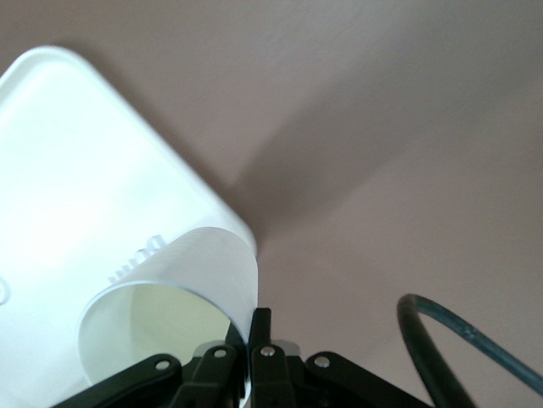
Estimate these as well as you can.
the tray @ [76, 186] depth estimate: 25.1 cm.
the surface at [163, 272] depth estimate: 13.0 cm.
the surface at [177, 42] depth estimate: 23.1 cm.
